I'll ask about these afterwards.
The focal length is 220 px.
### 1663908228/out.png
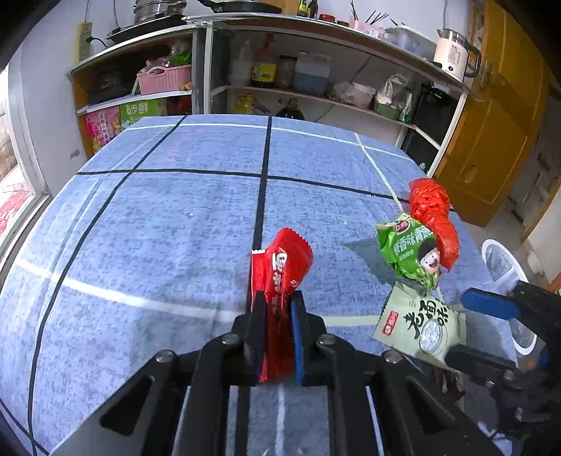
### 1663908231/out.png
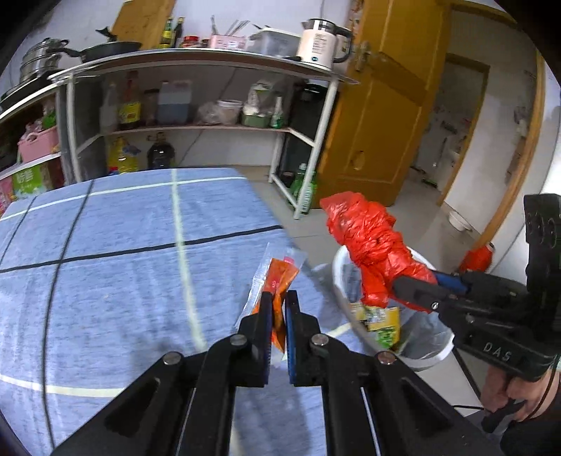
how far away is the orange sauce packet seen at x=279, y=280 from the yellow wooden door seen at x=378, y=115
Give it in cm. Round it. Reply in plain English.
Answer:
approx 118 centimetres
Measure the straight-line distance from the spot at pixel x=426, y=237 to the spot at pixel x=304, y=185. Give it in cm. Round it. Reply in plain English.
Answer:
102 centimetres
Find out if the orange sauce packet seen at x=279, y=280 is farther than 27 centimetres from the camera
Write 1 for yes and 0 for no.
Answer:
0
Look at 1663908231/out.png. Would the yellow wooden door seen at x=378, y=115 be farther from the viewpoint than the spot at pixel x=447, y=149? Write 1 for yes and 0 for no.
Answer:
0
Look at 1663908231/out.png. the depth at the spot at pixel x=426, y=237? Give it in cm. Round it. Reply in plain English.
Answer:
I'd say 128 centimetres.
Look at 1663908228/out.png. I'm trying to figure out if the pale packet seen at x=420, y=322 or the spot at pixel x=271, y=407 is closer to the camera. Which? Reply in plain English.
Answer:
The spot at pixel x=271, y=407, I think.
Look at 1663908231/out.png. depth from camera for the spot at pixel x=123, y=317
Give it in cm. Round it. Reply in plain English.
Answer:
It's roughly 15 centimetres from the lens.
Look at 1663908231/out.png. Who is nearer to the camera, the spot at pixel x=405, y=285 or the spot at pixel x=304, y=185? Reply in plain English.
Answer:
Should be the spot at pixel x=405, y=285.
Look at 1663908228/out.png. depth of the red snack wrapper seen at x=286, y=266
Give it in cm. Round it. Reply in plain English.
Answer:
Close to 12 centimetres.
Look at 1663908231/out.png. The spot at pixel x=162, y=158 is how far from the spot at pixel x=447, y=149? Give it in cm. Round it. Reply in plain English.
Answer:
My estimate is 388 centimetres.
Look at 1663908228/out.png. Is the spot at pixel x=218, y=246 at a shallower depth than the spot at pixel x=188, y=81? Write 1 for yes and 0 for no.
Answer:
1
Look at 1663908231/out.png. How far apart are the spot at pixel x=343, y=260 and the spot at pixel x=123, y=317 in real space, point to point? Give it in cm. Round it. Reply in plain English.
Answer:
Estimated: 28 centimetres.
